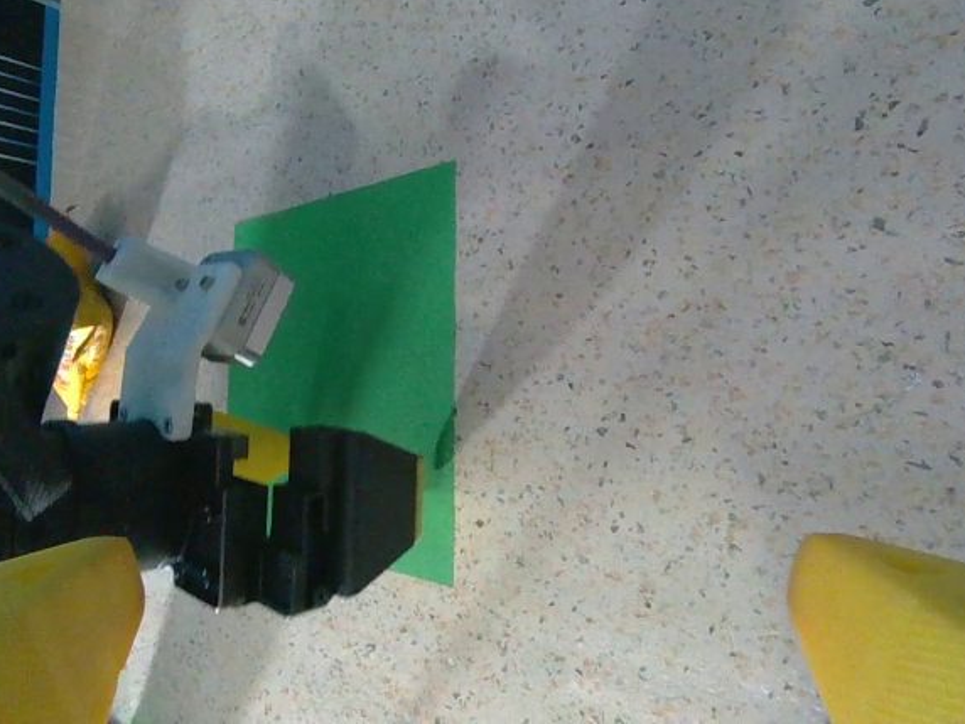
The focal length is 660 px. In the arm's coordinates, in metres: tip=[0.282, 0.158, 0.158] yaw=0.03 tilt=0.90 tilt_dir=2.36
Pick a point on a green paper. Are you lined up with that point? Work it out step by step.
Green paper: at (358, 360)
Where the gripper would land if it went straight down: (776, 486)
Offset right in the image ≈ -0.196 m
Offset up in the image ≈ 0.052 m
Image right, in the arm's axes = (cos(yaw), sin(yaw)) = (cos(0.03), sin(0.03)) = (1.000, 0.030)
Image up, in the arm's axes = (-sin(yaw), cos(yaw)) = (-0.030, 1.000)
Move = offset right · image right + offset up · image up = -0.196 · (1.000, 0.030) + 0.052 · (-0.030, 1.000) = (-0.198, 0.046) m
Goal = tip + move = (0.282, 0.158) + (-0.198, 0.046) = (0.084, 0.204) m
Length of the move = √((-0.198)² + 0.046²) = 0.203 m
Lined up (within 0.02 m)? 0.203 ≥ 0.02, so no
